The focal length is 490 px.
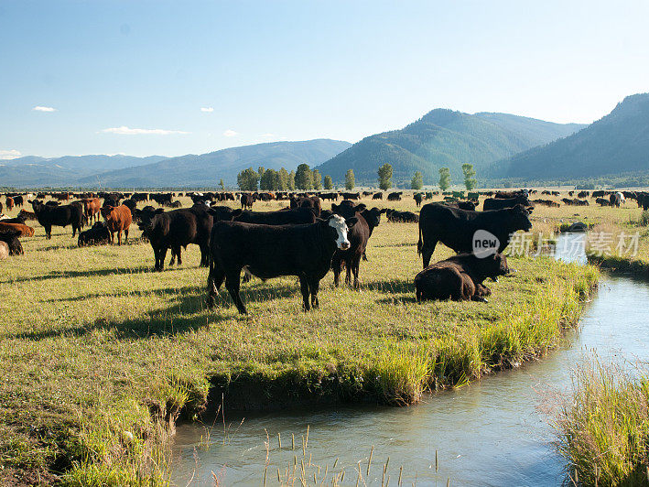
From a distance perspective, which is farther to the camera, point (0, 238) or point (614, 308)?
point (0, 238)

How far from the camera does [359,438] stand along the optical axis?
618 centimetres

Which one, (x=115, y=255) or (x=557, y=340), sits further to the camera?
(x=115, y=255)

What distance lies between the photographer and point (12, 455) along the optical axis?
496cm

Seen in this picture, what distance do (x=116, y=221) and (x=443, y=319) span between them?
15.9 meters

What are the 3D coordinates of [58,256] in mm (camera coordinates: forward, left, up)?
(17119, 9470, -474)

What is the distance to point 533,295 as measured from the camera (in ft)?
39.7

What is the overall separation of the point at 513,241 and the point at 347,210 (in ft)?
26.6

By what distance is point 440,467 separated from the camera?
220 inches

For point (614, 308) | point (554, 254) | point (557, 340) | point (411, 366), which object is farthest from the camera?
point (554, 254)

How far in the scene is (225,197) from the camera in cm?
5766

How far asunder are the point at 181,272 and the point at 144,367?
7752 mm

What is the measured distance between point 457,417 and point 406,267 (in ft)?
27.8

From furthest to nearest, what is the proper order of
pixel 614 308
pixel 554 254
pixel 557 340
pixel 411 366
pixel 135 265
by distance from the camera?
pixel 554 254
pixel 135 265
pixel 614 308
pixel 557 340
pixel 411 366

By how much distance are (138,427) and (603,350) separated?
828 cm

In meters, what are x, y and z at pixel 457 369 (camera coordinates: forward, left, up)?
(8.04, -2.16, -2.05)

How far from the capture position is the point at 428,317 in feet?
31.8

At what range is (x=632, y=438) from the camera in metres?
4.88

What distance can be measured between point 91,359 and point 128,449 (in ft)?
7.80

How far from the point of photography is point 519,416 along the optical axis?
22.7 feet

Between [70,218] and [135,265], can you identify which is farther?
[70,218]

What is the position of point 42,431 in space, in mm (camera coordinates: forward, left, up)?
(5384, 3156, -2106)

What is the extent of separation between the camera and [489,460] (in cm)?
574
